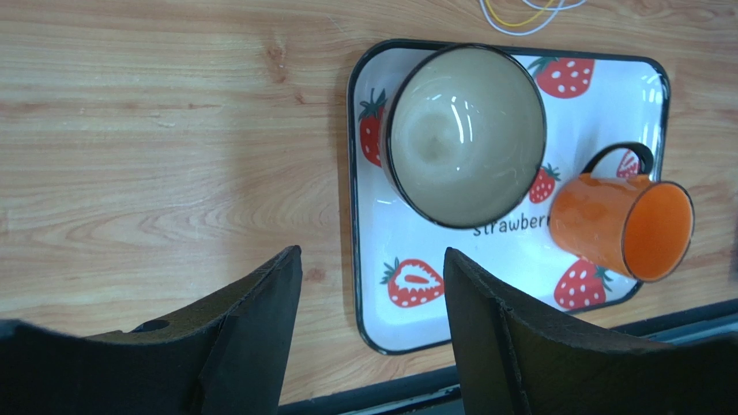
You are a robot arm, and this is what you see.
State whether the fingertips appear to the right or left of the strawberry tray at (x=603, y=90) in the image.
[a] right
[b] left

b

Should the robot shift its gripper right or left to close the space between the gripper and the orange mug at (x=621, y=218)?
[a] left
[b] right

b

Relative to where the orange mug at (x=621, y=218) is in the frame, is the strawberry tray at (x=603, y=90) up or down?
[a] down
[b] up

b

